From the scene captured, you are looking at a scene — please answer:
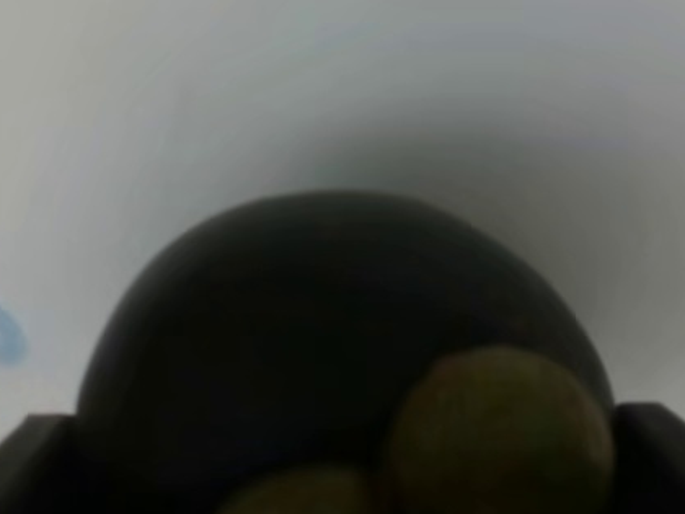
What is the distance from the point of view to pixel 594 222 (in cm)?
15.7

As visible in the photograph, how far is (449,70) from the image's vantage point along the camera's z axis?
151 millimetres

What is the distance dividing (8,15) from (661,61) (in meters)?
0.100

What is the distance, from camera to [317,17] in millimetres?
149

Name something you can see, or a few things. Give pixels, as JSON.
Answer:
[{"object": "dark green mangosteen", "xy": [331, 371]}]

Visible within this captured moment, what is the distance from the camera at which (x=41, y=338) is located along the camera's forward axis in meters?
0.165

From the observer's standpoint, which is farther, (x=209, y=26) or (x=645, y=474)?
(x=209, y=26)

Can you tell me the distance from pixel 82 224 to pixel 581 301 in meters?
0.082

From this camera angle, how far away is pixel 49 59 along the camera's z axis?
152 mm

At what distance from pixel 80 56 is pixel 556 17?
2.89 inches

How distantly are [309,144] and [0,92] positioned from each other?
0.049m

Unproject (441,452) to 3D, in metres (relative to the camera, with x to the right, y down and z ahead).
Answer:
(0.009, 0.018, 0.095)

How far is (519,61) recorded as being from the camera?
0.492 ft

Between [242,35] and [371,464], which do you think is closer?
[371,464]

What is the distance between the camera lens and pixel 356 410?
9.8 centimetres

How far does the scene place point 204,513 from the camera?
0.099 meters

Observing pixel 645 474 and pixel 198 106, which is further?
pixel 198 106

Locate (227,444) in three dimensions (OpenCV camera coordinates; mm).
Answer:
(-11, 19, 99)
